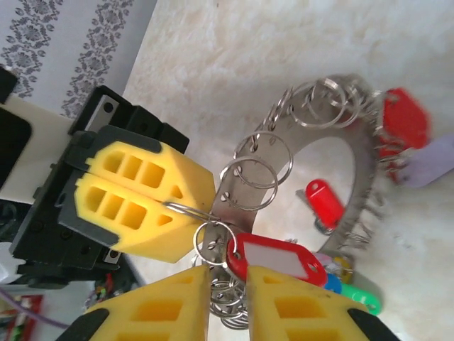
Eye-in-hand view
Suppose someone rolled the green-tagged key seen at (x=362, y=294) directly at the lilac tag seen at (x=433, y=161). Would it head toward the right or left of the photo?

right

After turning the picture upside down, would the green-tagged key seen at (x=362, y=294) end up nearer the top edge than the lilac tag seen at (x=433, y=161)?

yes

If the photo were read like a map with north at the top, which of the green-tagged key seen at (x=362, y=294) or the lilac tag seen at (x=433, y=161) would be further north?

the lilac tag

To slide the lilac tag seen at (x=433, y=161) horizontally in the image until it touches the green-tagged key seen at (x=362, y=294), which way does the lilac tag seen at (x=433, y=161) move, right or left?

left

